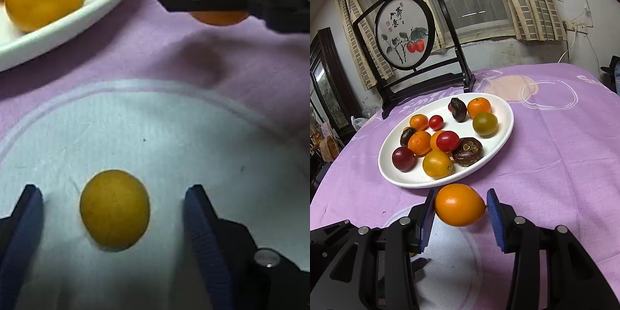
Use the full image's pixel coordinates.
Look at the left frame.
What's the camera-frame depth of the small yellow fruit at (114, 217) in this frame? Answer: About 108 millimeters.
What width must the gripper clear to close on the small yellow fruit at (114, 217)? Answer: About 25 millimeters.
